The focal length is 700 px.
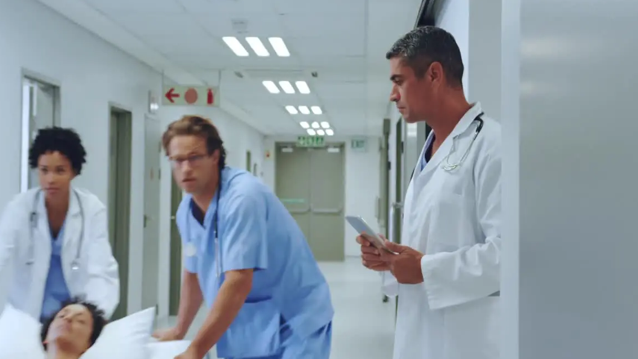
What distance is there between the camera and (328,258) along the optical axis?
16.2 metres

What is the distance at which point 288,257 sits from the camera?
2.40 meters

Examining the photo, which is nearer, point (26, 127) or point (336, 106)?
point (26, 127)

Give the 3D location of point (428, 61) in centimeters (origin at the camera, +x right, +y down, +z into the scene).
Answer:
(30, -32, 188)

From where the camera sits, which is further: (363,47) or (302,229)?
(302,229)

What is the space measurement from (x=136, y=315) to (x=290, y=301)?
0.70 metres

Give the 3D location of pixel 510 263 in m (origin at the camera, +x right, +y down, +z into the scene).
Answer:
(0.37, 0.16, 1.35)

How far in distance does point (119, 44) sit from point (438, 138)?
5.18 metres

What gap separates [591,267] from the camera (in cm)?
87

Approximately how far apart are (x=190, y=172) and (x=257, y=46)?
4521 millimetres

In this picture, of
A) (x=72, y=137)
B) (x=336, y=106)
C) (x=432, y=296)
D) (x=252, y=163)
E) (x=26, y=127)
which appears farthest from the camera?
(x=252, y=163)

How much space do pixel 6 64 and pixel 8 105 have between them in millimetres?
265

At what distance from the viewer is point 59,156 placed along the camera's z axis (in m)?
3.19

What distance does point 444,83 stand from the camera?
6.26 feet

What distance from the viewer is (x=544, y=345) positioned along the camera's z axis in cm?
106

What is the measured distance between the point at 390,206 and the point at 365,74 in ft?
5.35

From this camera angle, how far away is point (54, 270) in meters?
3.24

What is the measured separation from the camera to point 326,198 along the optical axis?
16.6 m

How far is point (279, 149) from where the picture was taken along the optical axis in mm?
17096

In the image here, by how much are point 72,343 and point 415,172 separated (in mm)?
1497

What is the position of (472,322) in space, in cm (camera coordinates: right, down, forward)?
(39, 36, 178)

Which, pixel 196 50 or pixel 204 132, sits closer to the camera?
pixel 204 132

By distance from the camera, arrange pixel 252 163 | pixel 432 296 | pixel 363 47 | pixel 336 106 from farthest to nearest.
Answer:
pixel 252 163 → pixel 336 106 → pixel 363 47 → pixel 432 296
